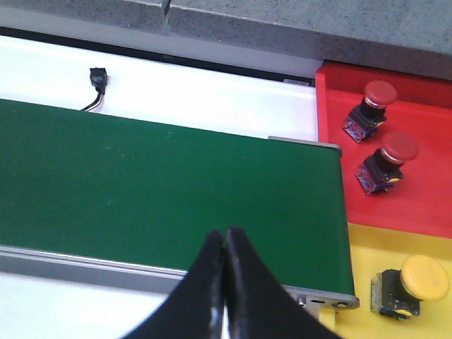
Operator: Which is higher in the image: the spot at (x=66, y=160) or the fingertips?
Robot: the spot at (x=66, y=160)
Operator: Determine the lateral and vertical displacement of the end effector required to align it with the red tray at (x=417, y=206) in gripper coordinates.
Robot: 22.3 centimeters right, 12.4 centimeters down
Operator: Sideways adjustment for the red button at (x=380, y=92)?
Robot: 17.9 centimeters right
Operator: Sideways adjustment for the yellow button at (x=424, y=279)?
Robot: 15.8 centimeters right
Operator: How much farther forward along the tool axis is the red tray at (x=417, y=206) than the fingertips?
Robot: 27.2 centimeters
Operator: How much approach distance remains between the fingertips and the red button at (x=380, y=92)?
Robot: 31.8 centimeters
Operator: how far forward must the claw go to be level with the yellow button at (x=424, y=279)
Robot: 13.5 centimeters
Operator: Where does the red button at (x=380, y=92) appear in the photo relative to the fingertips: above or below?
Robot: above
